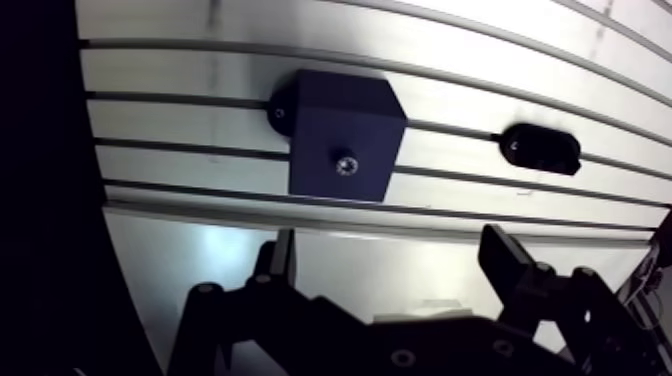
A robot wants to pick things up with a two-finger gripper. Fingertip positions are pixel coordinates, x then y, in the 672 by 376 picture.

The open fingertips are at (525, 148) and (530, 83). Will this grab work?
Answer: No

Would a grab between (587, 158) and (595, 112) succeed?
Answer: No

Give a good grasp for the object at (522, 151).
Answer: [[542, 175], [551, 116]]

